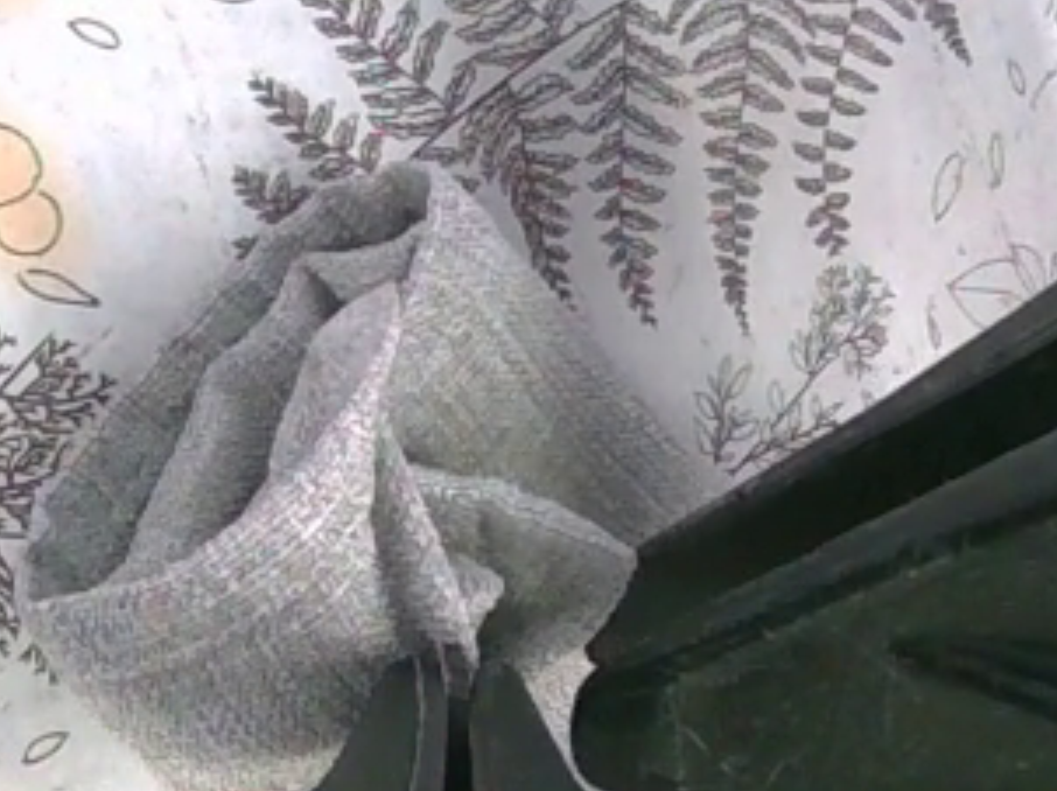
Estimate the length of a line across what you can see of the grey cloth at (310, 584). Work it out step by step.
Actual size: about 7.0 cm
Endpoints: (140, 755), (575, 320)
Size in pixels = sqrt((575 - 140)^2 + (755 - 320)^2) = 615 px
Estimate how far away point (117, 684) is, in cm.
15.2
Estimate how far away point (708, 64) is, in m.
0.224
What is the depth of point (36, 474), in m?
0.175
